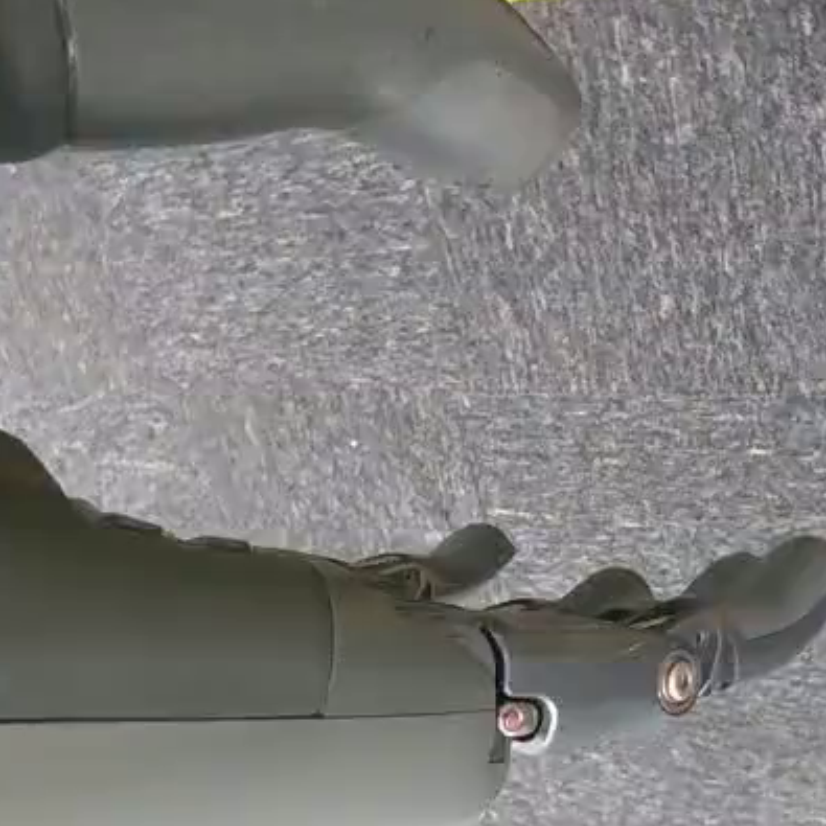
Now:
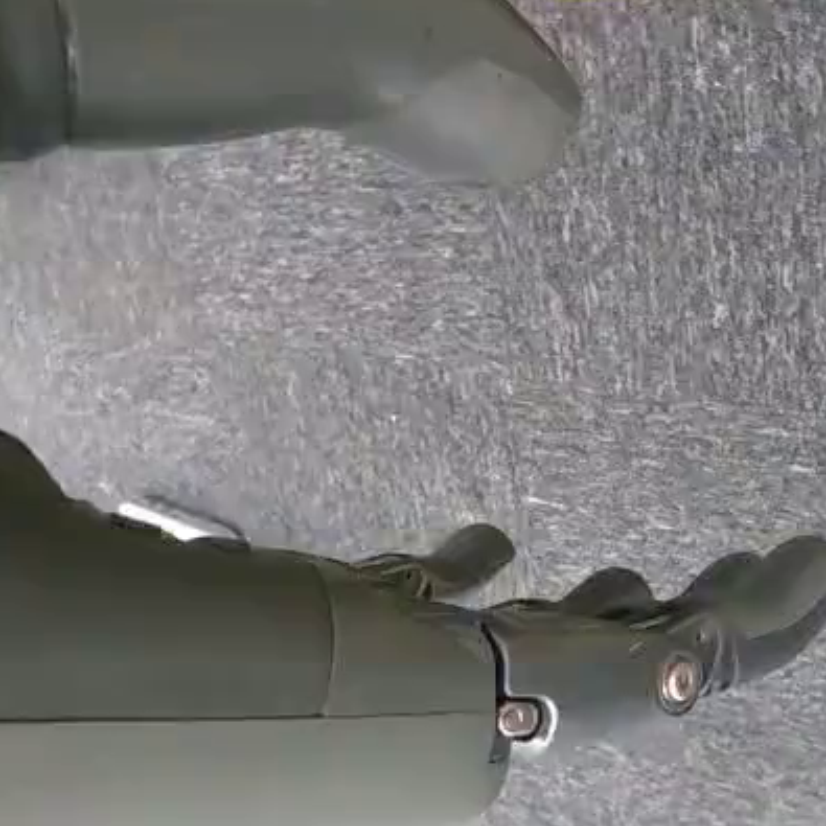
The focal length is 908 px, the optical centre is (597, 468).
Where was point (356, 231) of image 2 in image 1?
[302, 259]
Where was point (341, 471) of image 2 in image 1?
[306, 503]
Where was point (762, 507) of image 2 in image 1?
[725, 494]
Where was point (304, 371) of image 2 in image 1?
[261, 405]
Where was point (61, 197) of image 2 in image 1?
[3, 255]
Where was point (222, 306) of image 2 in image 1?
[174, 348]
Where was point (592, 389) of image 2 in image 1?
[548, 394]
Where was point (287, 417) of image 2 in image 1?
[247, 454]
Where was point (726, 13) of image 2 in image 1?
[645, 10]
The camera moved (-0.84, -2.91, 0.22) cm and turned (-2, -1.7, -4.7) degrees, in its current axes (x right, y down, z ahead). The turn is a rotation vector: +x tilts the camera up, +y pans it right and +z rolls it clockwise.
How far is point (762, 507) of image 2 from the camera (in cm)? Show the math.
In image 1: (725, 494)
Lens distortion: small
With the camera's turn undone = (725, 494) rotated by (2, 1.7, 4.7) degrees = (751, 474)
Parallax in y = 474 - 507 = -33 px
Pixels from centre = 474 - 468 = 6 px
Depth = (focal length * move down - pixels from centre * move ahead) / parallax = (908 * (-2.91) - 6 * 0.22) / (-33) = (-2642.28 - 1.32) / (-33) = -2643.6 / (-33) = 80.1 cm
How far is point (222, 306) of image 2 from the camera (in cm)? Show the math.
In image 1: (174, 348)
Lens distortion: small
With the camera's turn undone = (174, 348) rotated by (2, 1.7, 4.7) degrees = (216, 284)
Parallax in y = 284 - 306 = -22 px
Pixels from centre = 284 - 468 = -184 px
Depth = (focal length * move down - pixels from centre * move ahead) / parallax = (908 * (-2.91) - (-184) * 0.22) / (-22) = (-2642.28 - (-40.48)) / (-22) = -2601.8 / (-22) = 118.3 cm
